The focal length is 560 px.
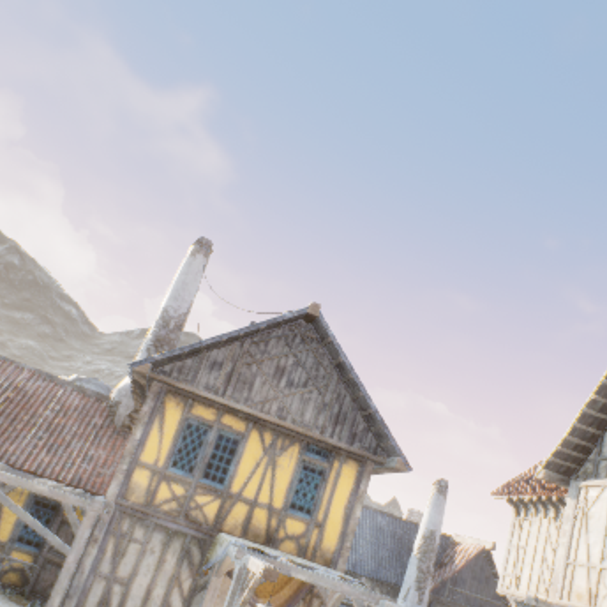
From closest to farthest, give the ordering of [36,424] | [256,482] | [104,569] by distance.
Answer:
[104,569] → [256,482] → [36,424]

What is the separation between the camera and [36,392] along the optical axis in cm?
1684

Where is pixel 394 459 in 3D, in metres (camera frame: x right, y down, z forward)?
(2.21, 3.94, 13.54)

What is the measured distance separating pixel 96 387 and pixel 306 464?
50.3 ft

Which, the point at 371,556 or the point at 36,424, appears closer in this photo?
the point at 36,424

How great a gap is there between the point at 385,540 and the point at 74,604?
688 inches

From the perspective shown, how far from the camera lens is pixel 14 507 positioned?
11758 millimetres

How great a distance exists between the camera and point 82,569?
1165 cm

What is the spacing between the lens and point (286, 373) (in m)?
14.0

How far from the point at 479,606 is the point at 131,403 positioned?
1814cm

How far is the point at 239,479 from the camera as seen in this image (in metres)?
13.1

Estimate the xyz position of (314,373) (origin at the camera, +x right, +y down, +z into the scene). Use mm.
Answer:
(268, 1895, 14228)

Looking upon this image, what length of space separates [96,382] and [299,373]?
50.8 feet

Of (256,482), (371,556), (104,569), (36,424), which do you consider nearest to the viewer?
(104,569)

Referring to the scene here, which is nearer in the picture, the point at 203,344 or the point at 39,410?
the point at 203,344

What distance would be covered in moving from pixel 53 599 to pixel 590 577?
38.7 feet

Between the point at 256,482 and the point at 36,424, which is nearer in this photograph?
the point at 256,482

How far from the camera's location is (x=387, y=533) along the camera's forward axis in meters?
26.0

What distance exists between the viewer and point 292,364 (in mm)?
14142

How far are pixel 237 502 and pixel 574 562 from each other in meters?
8.07

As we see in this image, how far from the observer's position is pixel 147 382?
13.5m

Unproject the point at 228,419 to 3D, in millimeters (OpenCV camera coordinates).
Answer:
(-1854, 2936, 13531)

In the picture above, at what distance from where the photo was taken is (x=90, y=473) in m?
15.1
